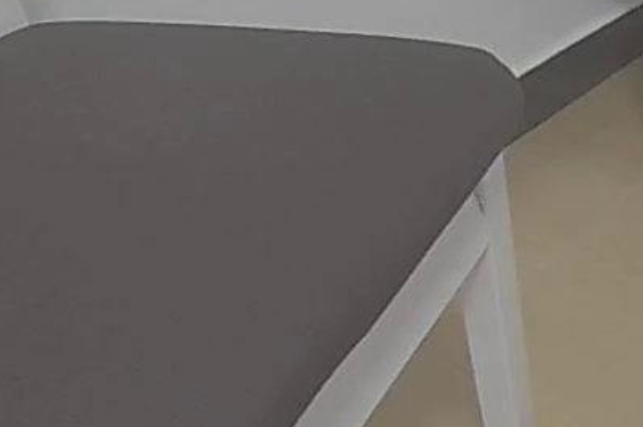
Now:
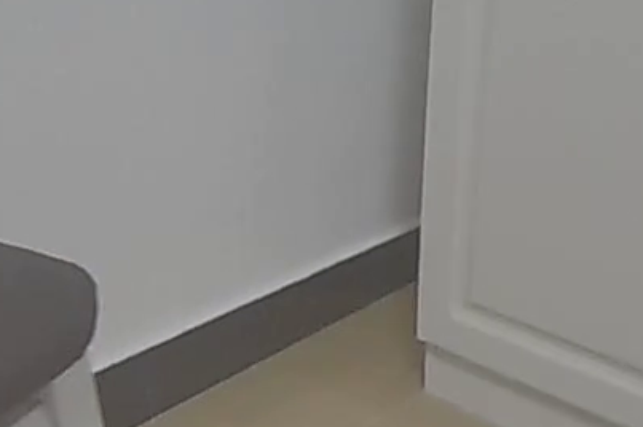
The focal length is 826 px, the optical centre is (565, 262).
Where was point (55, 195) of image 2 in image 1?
[321, 7]
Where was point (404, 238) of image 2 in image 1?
[642, 10]
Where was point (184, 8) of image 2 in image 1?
out of view
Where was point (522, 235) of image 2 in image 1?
out of view
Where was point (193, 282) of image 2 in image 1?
hidden
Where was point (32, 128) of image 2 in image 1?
out of view
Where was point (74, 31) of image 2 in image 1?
out of view
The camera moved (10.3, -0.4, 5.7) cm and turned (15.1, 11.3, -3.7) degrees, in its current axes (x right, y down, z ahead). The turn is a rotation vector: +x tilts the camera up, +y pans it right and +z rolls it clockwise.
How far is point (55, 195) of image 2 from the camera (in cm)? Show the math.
Match in image 1: (321, 7)
Lens distortion: too large to triangulate
Estimated depth ~ 73.1 cm
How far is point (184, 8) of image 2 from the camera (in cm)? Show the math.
Match in image 1: out of view, so can't triangulate
Estimated depth ~ 79.5 cm
